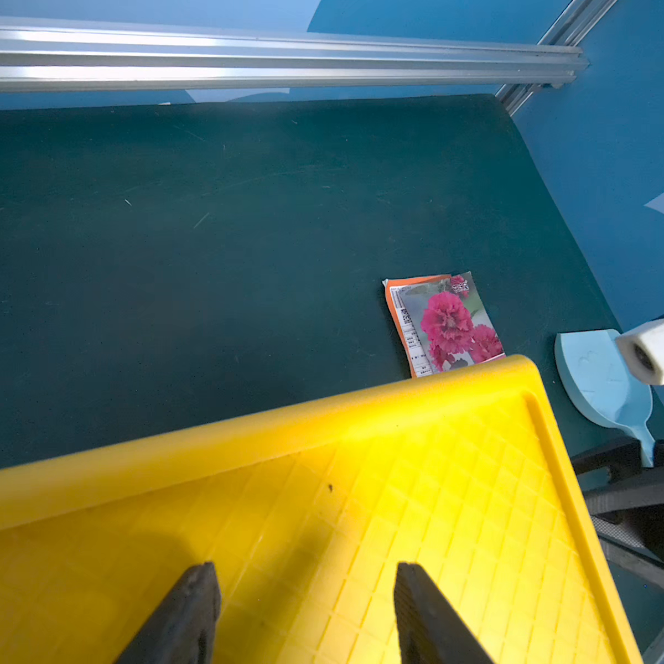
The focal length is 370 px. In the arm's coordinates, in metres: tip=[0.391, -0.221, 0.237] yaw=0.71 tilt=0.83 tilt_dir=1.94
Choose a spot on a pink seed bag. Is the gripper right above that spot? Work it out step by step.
Pink seed bag: at (444, 328)
Going straight down, the gripper lands at: (290, 551)
Gap right in the picture: about 0.245 m
Gap up in the picture: about 0.165 m
Picture right, in the arm's axes = (cos(yaw), sin(yaw)) = (cos(0.71), sin(0.71)) = (0.758, 0.652)
Picture up, in the arm's axes = (-sin(yaw), cos(yaw)) = (-0.652, 0.758)
Move = gap right * picture right + gap up * picture up = 0.245 * (0.758, 0.652) + 0.165 * (-0.652, 0.758) = (0.078, 0.285) m
Target = tip + move = (0.391, -0.221) + (0.078, 0.285) = (0.469, 0.064) m
Distance to move = sqrt(0.078^2 + 0.285^2) = 0.295 m
Lined up (within 0.02 m)? 0.295 >= 0.02, so no
